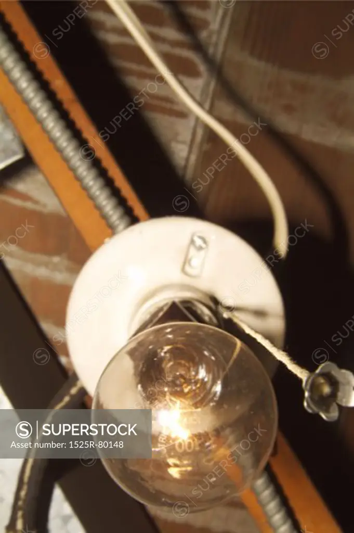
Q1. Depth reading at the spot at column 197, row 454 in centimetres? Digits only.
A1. 27

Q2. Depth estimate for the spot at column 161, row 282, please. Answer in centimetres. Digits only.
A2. 29

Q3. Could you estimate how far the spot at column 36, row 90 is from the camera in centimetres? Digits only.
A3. 32

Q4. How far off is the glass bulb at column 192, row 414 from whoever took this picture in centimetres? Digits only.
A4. 27

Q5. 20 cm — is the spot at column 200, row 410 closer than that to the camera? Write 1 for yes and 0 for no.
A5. 0

